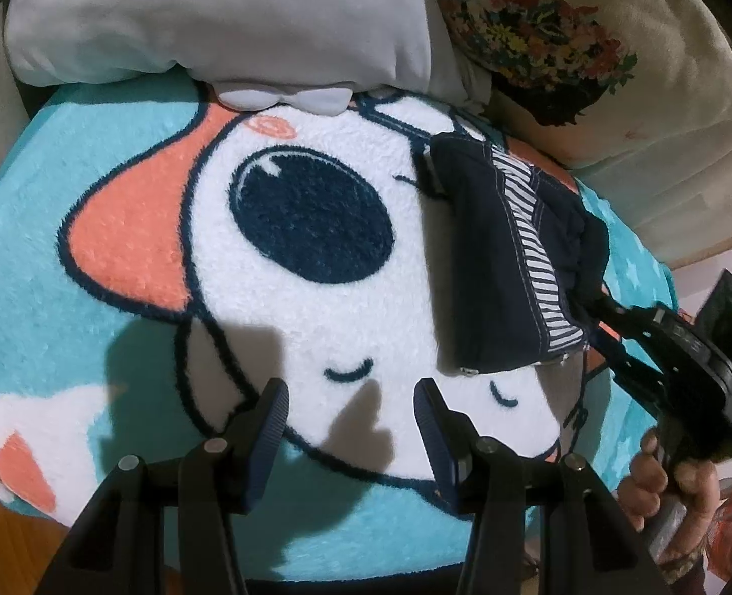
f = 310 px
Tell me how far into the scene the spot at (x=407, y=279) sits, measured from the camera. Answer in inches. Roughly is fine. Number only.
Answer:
7
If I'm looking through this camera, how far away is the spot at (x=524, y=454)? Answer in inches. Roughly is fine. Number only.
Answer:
7
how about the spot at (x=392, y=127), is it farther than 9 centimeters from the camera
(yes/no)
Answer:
yes
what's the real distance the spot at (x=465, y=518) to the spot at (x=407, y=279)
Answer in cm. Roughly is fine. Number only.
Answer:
16
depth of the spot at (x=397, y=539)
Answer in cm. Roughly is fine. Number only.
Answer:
14
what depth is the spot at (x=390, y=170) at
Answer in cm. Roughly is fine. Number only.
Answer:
20
